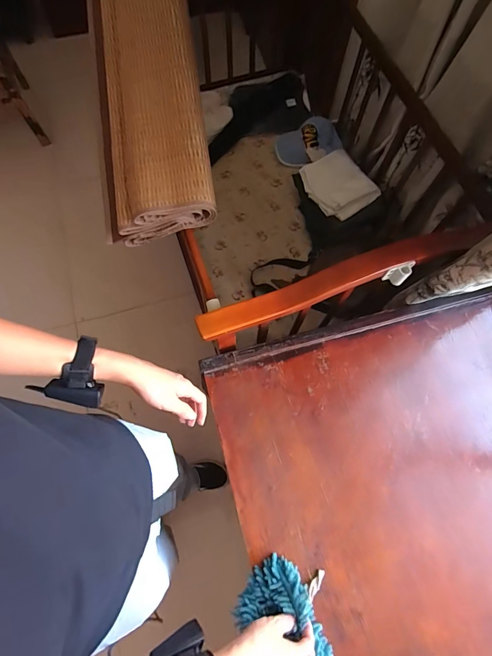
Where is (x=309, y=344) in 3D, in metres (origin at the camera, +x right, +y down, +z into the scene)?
(0.132, 0.034, 0.734)

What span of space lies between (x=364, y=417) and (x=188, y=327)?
1.06 meters

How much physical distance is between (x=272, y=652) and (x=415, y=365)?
1.798ft

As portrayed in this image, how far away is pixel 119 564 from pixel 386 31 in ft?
4.41

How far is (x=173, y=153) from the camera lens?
2.377 ft

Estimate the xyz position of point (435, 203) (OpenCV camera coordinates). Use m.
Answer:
(0.532, -0.350, 0.984)

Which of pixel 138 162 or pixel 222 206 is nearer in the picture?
pixel 138 162

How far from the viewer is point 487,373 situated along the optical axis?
0.72 m

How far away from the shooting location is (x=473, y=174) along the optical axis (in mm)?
848

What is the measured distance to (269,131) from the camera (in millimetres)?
1381

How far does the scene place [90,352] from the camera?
44.8 centimetres

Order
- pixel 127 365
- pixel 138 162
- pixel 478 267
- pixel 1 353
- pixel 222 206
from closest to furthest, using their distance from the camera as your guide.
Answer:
pixel 1 353
pixel 127 365
pixel 478 267
pixel 138 162
pixel 222 206

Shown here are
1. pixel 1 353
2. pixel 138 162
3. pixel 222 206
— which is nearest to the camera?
pixel 1 353

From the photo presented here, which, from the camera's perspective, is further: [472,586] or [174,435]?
[174,435]

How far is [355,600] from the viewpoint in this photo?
588 mm

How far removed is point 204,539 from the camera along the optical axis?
1037 mm

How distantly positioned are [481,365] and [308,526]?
18.93 inches

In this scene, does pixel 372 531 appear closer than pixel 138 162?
Yes

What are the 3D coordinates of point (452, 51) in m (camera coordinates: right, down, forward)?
(0.462, -0.617, 0.783)

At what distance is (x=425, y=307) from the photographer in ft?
2.51

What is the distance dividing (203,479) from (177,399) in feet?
2.98

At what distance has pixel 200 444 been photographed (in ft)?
4.37

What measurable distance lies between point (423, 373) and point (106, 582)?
25.76 inches
